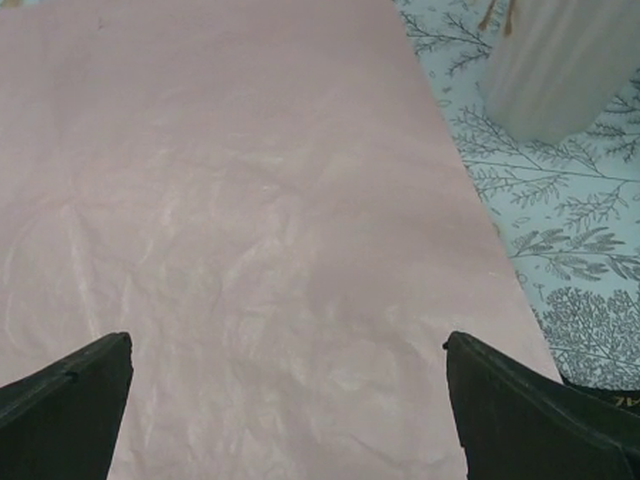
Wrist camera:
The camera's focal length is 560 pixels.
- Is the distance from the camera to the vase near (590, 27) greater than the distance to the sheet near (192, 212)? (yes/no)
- No.
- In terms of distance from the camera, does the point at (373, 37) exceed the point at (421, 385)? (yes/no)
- Yes.
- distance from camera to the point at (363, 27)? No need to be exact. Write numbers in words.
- Four hundred twenty-four millimetres.
